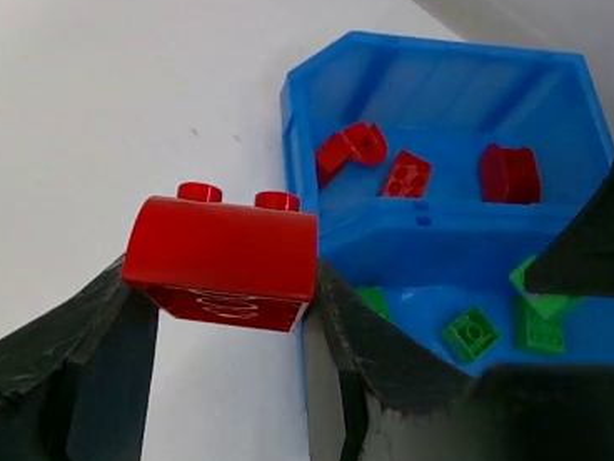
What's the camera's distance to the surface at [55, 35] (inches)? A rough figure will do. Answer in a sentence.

From where the picture was taken, the surface at [55, 35] is about 22 in away.

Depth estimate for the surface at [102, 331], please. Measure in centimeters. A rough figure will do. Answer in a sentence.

Seen from the camera, the surface at [102, 331] lies at a depth of 9 cm.

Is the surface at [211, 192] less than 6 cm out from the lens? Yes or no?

no

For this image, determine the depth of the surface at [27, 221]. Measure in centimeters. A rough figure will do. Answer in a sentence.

From where the picture was taken, the surface at [27, 221] is about 48 cm away.

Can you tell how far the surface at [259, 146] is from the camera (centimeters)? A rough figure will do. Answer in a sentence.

The depth of the surface at [259, 146] is 56 cm.

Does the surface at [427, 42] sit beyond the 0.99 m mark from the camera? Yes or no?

no

